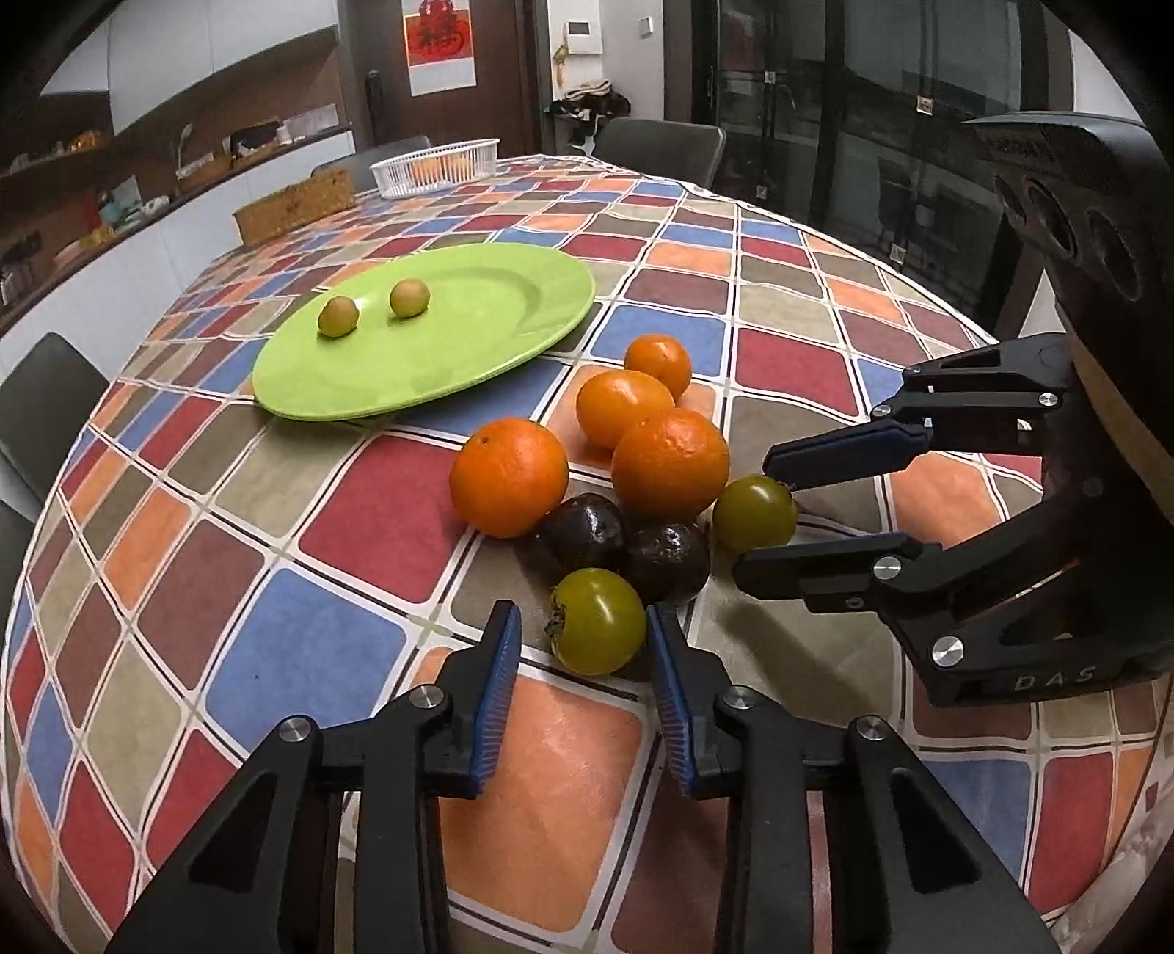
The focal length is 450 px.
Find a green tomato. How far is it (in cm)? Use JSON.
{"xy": [596, 610], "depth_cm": 11.0}
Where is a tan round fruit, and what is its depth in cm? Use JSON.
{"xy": [340, 316], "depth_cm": 24.5}
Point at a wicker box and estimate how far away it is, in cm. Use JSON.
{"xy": [328, 194], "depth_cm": 63.5}
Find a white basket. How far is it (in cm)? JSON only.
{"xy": [425, 170], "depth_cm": 59.8}
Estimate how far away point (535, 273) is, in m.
0.279
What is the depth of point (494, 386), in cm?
21.3
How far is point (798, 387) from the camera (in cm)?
21.0
